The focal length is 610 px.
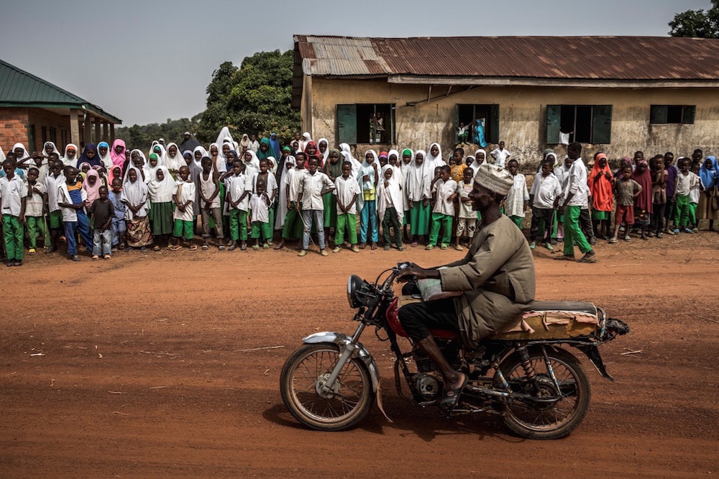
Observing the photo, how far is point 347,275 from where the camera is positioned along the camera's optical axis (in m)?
9.70

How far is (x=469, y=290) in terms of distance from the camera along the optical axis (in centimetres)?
403

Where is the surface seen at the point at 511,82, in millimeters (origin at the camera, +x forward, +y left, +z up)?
(16484, -4141, 4278)

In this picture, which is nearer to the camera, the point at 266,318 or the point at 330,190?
the point at 266,318

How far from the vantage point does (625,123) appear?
1778 centimetres

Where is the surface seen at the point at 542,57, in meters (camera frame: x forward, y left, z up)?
(18.34, -5.55, 5.50)

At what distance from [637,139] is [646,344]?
43.7 ft

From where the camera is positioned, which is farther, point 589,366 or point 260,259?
point 260,259

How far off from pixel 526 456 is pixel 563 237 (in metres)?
9.23

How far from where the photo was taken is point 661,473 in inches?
152

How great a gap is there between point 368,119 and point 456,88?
3.78m

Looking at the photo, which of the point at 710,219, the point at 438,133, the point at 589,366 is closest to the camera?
the point at 589,366

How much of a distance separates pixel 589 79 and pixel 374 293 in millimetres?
14821

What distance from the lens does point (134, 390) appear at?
5.14 metres

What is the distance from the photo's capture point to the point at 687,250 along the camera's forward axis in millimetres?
12031

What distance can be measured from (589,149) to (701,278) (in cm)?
909

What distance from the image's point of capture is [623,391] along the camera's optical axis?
510cm

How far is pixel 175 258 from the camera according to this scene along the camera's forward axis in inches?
438

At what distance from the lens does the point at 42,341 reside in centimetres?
657

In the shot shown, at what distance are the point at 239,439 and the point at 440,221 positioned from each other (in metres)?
8.40

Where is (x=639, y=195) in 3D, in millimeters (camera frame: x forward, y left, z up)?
(12984, -6007, 933)

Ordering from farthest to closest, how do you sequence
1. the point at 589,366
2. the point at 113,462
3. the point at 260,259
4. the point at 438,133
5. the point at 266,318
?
1. the point at 438,133
2. the point at 260,259
3. the point at 266,318
4. the point at 589,366
5. the point at 113,462
